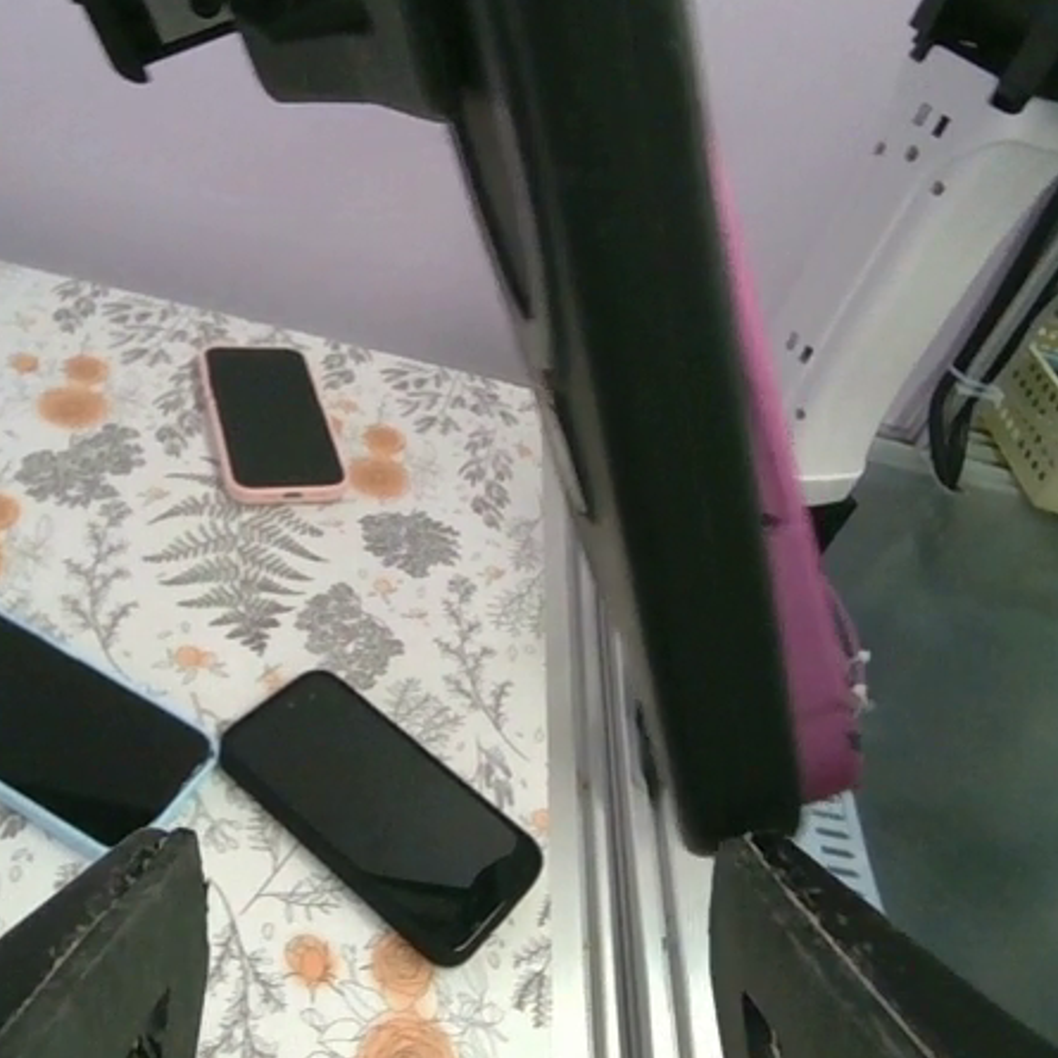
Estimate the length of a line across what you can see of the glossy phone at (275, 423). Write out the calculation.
Real size: about 7.4 cm
Edges: (213, 434), (323, 415)
Size in the image = sqrt((323 - 213)^2 + (434 - 415)^2) = 112 px
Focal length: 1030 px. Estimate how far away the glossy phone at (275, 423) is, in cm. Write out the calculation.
Distance = focal length * real size / size in the image = 1030 * 7.4 / 112 = 68.1 cm
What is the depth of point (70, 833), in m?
0.428
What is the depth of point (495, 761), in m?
0.521
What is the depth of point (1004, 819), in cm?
57.1
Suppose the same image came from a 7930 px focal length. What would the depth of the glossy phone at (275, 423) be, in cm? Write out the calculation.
Distance = focal length * real size / size in the image = 7930 * 7.4 / 112 = 523.9 cm
